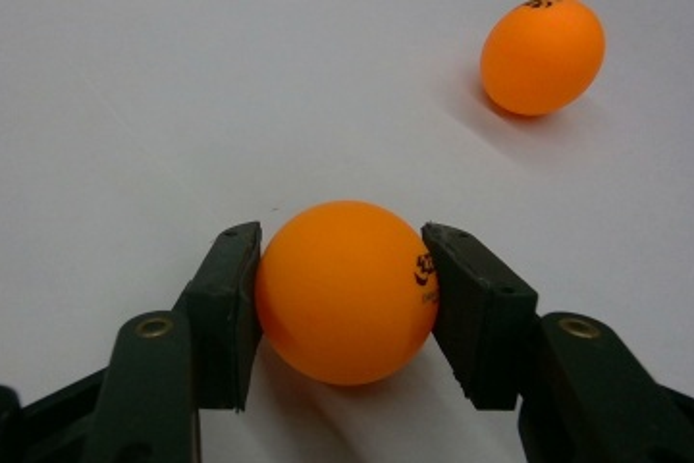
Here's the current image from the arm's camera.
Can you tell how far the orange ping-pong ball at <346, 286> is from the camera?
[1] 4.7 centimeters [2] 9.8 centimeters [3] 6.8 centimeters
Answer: 3
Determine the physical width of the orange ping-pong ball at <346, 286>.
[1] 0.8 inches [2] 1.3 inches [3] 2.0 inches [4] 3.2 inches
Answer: 2
